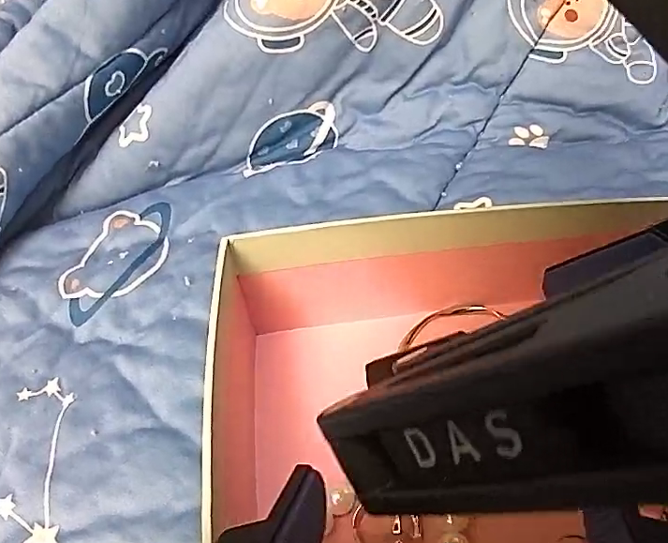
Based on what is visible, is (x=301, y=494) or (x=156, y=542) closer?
(x=301, y=494)

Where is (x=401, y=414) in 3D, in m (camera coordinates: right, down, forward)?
(0.009, 0.019, 0.074)

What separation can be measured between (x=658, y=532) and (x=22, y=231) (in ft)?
0.943

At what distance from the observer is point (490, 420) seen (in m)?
0.063

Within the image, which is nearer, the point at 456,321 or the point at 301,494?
the point at 301,494

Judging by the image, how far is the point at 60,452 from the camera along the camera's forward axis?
0.177 meters

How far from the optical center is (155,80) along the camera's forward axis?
10.80 inches

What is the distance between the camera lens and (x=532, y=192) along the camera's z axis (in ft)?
0.805

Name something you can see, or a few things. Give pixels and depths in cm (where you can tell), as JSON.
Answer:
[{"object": "blue astronaut quilt", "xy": [103, 217], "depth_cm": 26.1}, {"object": "pink-lined box", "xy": [234, 406]}]

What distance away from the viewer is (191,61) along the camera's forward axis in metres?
0.259

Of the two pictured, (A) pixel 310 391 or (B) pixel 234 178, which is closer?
(A) pixel 310 391

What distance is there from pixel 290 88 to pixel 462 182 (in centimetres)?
9.5

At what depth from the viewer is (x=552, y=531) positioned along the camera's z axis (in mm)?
149

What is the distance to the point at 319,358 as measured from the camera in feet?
0.664

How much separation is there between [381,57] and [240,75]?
7.0 centimetres

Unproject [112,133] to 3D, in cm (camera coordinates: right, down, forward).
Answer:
(-11.4, -7.0, 27.2)

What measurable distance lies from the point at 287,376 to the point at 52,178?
6.40 inches

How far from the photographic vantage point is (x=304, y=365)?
0.660 feet
